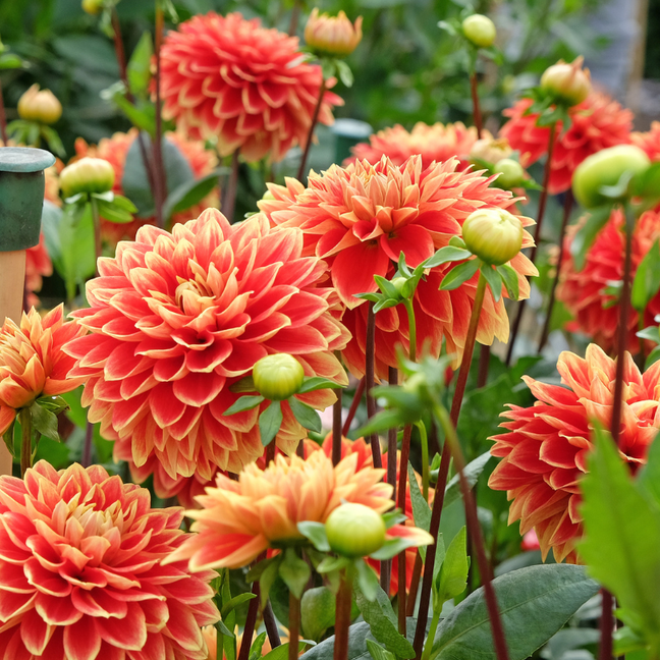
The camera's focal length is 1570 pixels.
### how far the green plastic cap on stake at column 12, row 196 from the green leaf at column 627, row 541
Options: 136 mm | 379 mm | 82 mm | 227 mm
379 mm

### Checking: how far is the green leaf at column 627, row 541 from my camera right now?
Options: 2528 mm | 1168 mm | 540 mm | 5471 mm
540 mm

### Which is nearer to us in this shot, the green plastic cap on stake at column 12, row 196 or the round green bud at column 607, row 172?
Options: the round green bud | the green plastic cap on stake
the round green bud

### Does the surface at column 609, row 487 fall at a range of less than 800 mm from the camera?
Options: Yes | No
Yes

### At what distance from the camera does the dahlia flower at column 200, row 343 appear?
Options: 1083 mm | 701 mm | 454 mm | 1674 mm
701 mm

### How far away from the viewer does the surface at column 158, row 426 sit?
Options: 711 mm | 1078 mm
711 mm

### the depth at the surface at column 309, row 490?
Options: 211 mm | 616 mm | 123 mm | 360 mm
616 mm

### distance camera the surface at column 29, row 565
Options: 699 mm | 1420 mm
699 mm

